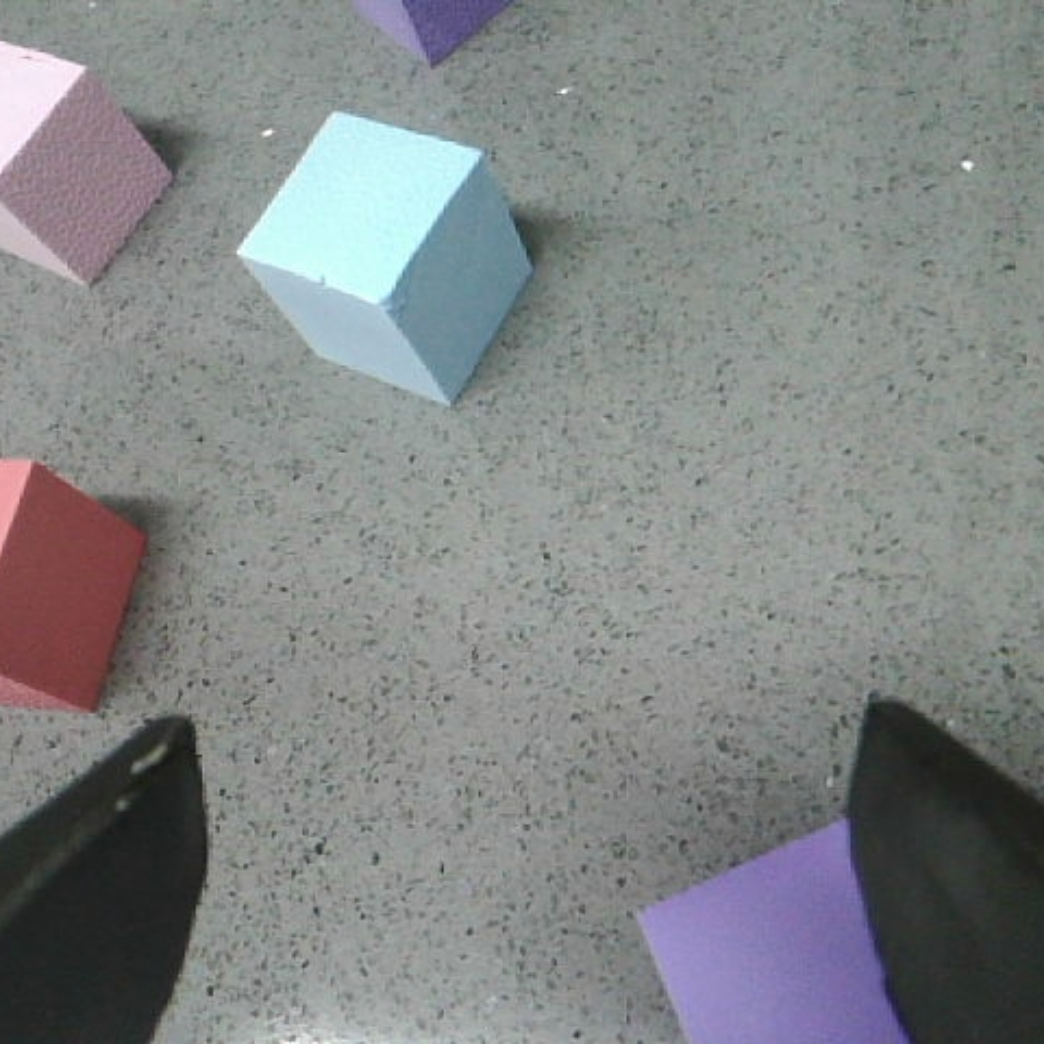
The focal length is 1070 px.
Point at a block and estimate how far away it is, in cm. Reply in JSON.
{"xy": [386, 249], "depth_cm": 31.6}
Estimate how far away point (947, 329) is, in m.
0.329
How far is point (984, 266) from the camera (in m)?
0.335
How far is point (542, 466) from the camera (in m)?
0.344
